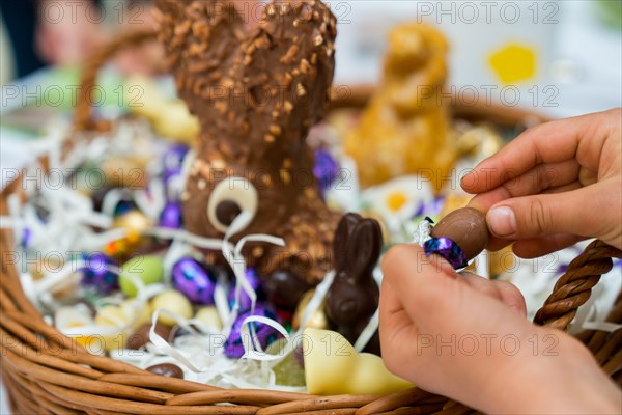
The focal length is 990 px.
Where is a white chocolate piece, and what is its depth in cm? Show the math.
Location: (344, 367)
Edges: (303, 351), (411, 387)
Size in the image = √((411 - 303)² + (387 - 351)²) = 114 px
Physical size ≈ 5.9 cm
Distance = focal length · physical size / size in the image = 990 · 5.9 / 114 = 51.2 cm
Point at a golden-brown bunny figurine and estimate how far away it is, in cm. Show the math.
Location: (407, 113)
Edges: (395, 175), (424, 24)
Size in the image = √((424 - 395)² + (175 - 24)²) = 154 px
Physical size ≈ 11.9 cm
Distance = focal length · physical size / size in the image = 990 · 11.9 / 154 = 76.5 cm
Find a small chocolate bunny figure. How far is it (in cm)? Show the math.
Location: (355, 277)
Edges: (352, 342), (357, 214)
Size in the image = √((357 - 352)² + (342 - 214)²) = 128 px
Physical size ≈ 7.2 cm
Distance = focal length · physical size / size in the image = 990 · 7.2 / 128 = 55.7 cm
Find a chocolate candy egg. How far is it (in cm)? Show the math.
Location: (464, 230)
Edges: (440, 221), (487, 240)
Size in the image = √((487 - 440)² + (240 - 221)²) = 51 px
Physical size ≈ 2.5 cm
Distance = focal length · physical size / size in the image = 990 · 2.5 / 51 = 48.5 cm
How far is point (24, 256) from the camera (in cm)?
68.1
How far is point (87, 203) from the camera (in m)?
0.719
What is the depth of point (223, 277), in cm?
63.8
